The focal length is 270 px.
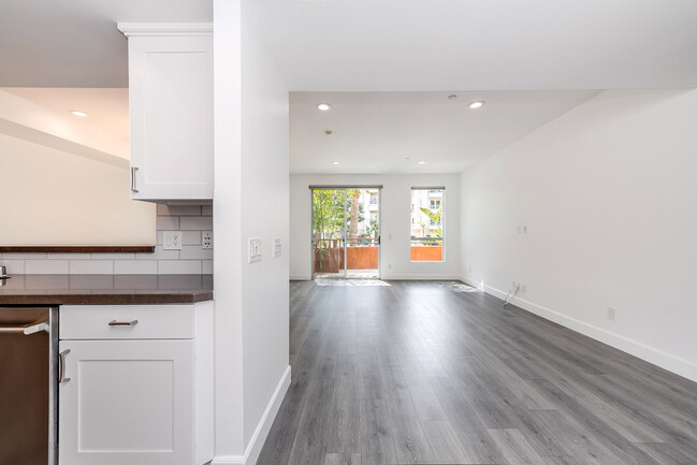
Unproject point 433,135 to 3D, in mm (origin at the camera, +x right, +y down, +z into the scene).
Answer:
(1262, -1439, 4049)

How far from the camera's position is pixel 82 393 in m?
1.20

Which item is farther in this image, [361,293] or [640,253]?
[361,293]

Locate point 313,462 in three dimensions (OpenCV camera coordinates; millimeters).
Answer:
(-180, 1169, 1390)

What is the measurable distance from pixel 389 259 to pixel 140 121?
582cm

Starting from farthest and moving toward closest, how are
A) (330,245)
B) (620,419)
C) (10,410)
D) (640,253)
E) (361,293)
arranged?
1. (330,245)
2. (361,293)
3. (640,253)
4. (620,419)
5. (10,410)

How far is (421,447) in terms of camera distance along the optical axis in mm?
1483

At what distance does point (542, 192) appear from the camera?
370 cm

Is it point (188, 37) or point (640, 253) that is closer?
point (188, 37)

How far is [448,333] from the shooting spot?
10.3 ft

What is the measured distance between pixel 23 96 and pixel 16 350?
8.01 feet

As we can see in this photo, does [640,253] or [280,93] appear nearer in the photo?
[280,93]

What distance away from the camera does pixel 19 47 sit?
5.55ft

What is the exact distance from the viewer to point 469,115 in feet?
10.9

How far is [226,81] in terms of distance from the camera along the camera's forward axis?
127cm

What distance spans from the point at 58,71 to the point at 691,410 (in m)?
4.88

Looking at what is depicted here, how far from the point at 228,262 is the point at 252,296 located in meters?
0.26

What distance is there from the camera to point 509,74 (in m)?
1.97

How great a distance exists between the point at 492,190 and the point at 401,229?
2.28 meters

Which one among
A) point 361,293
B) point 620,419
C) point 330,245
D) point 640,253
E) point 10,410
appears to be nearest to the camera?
point 10,410

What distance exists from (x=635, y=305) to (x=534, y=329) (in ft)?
3.18

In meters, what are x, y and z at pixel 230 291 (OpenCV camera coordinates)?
(-0.55, 0.27, 1.26)

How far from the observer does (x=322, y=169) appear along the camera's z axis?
20.2ft
